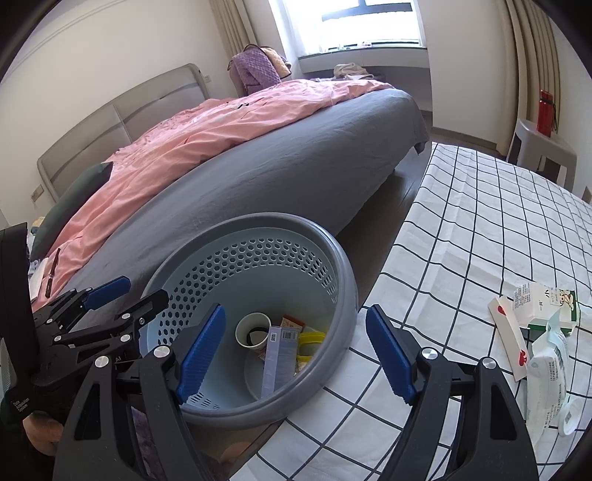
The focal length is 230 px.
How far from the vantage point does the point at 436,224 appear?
0.772 feet

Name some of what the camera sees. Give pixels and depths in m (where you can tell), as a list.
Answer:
- wipes pack (548, 370)
- lilac box (272, 363): 0.341 m
- carton (544, 303)
- yellow lid (311, 339): 0.404 m
- grey perforated basket (348, 296): 0.183 m
- paper cup (254, 329): 0.414 m

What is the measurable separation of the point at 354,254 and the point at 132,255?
28.74 inches

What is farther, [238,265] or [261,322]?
[261,322]

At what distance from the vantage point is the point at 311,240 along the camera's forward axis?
0.263 meters

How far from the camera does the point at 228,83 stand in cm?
205.1

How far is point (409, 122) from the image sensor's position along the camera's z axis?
0.765m

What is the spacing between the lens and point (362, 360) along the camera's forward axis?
0.523 ft

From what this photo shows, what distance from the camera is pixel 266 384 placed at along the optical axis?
1.069 feet

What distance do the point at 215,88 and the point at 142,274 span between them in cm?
256.9

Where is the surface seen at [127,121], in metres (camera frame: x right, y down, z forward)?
(-1.564, -1.170, 1.415)

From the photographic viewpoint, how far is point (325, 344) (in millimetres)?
156

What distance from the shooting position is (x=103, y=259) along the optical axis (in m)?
0.316

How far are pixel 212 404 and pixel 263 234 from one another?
236mm

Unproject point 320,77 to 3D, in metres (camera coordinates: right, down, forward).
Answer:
(0.265, -1.849, 1.955)

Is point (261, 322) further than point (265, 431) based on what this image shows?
Yes

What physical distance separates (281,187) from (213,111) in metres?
1.117

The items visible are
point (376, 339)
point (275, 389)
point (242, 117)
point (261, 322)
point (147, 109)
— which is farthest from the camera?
point (147, 109)
